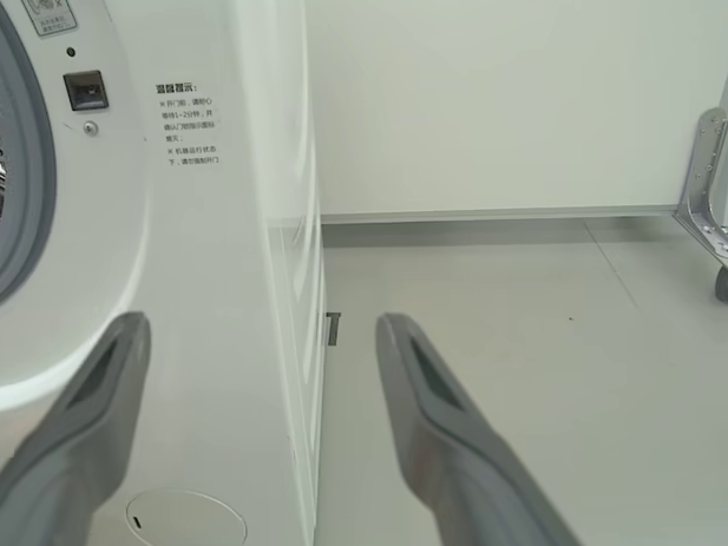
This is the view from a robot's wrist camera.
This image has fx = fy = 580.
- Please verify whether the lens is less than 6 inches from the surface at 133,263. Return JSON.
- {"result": false}
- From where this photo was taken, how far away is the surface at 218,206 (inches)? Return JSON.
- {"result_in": 13.2}
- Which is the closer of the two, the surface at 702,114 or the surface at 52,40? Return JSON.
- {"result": "surface at 52,40"}
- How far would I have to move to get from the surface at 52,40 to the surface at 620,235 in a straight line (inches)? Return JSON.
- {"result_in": 41.8}
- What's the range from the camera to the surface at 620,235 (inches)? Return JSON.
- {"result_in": 45.7}
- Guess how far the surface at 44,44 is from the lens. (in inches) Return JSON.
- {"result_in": 11.9}
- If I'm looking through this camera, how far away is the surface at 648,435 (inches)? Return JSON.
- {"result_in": 28.8}
